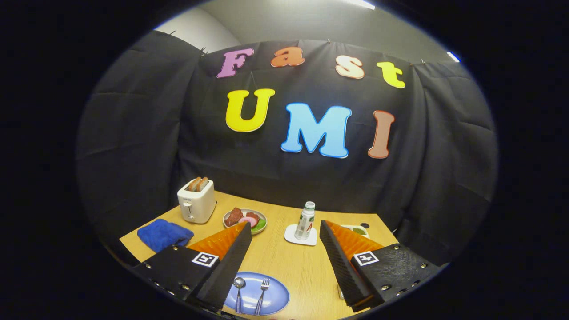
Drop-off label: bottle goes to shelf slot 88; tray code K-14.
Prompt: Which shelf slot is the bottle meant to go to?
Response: Shelf slot 88

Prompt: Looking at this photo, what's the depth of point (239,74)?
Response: 742 mm

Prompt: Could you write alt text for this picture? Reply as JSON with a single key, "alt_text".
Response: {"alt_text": "Fisheye view of a wooden table with a toaster, a blue cloth, a bottle and plates, in front of a black curtain with colourful letters."}

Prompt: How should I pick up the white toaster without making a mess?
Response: Make sure it is unplugged and cool, then grip it by its sides and keep it upright so the bread doesn't fall out.

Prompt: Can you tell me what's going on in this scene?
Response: A two-fingered gripper is held over a wooden table set with a toaster, a blue cloth, a bottle, a plate of food and a blue plate with cutlery. Behind the table hangs a black curtain decorated with big colourful letters. The fisheye lens makes everything look curved, with dark edges around the view.

